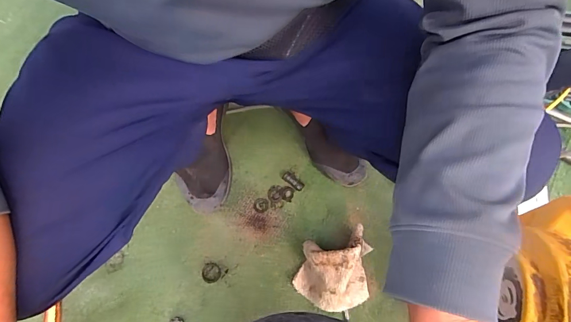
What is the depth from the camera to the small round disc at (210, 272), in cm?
62.1
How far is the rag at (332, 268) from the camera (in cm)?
58.5
